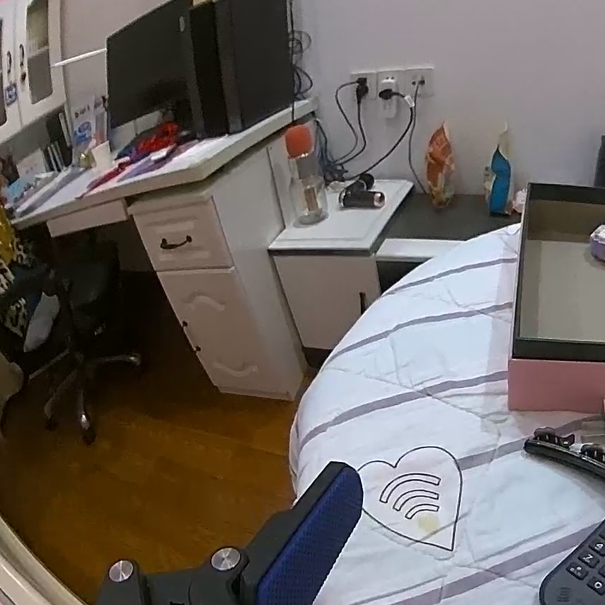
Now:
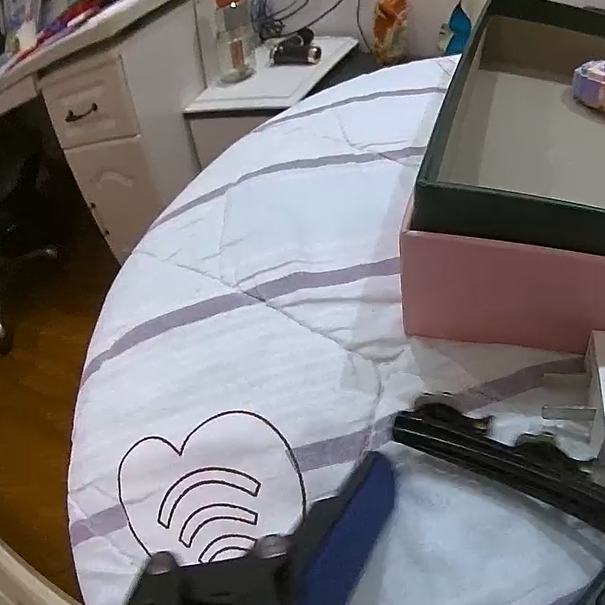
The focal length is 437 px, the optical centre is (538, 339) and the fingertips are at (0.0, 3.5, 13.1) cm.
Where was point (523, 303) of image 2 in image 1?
[567, 388]
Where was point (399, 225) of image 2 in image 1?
[503, 355]
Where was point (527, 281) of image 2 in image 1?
[568, 378]
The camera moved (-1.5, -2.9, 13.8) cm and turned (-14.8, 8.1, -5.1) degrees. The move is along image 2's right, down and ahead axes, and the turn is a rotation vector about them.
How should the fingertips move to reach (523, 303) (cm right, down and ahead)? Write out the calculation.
In image 1: (567, 388)
Lens distortion: small
Without the rotation = (567, 388) rotated by (14.8, -8.1, 5.1) degrees = (505, 274)
Disparity in y = 274 - 303 = -29 px
Pixels from centre = 274 - 339 = -65 px
Depth = (focal length × move down - pixels from centre × move ahead) / disparity = (437 × (-2.9) - (-65) × 13.8) / (-29) = (-1267.3 - (-897)) / (-29) = -370.3 / (-29) = 12.8 cm
Right of the camera = (x - centre x) × depth / focal length = (523 - 538) × 12.8 / 437 = -0.4 cm
Down from the camera = (y - centre y) × depth / focal length = (303 - 339) × 12.8 / 437 = -1.1 cm
Offset = (right, down, depth) - fingertips = (-0.4, -1.1, 12.8) - (0.0, 3.5, 13.1) = (-0.4, -4.6, -0.3) cm
Between the fingers? no
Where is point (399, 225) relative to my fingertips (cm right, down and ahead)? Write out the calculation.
In image 1: (503, 355)
Lens distortion: too large to triangulate
Depth by eye ≈ 16.2 cm
Right of the camera ≈ -5.5 cm
Down from the camera ≈ -4.5 cm
Offset = (right, down, depth) - fingertips = (-5.5, -4.5, 16.2) - (0.0, 3.5, 13.1) = (-5.5, -8.0, 3.1) cm
Between the fingers? no
